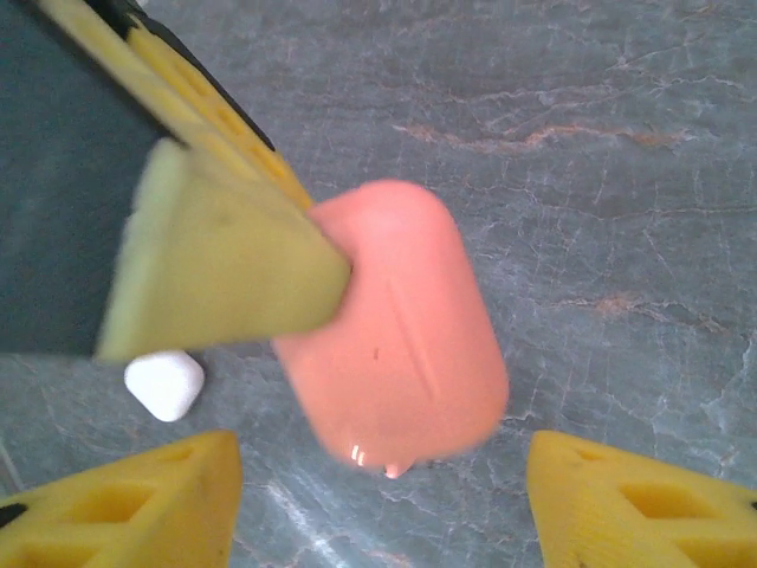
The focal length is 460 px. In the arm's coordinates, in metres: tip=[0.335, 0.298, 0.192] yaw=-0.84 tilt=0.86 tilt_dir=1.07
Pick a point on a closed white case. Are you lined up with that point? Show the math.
Closed white case: at (165, 385)
Where the gripper would land, going straight down: (385, 454)
Gap right in the image ~ -0.216 m
Gap up in the image ~ 0.039 m
Image right, in the arm's axes = (cos(yaw), sin(yaw)) = (cos(-0.84), sin(-0.84)) = (0.667, -0.745)
Image up, in the arm's axes = (-sin(yaw), cos(yaw)) = (0.745, 0.667)
Move = gap right * image right + gap up * image up = -0.216 * (0.667, -0.745) + 0.039 * (0.745, 0.667) = (-0.115, 0.187) m
Target = tip + move = (0.335, 0.298) + (-0.115, 0.187) = (0.220, 0.485) m
Length of the move = sqrt((-0.115)**2 + 0.187**2) = 0.220 m
Lined up (within 0.02 m)? 0.220 >= 0.02, so no
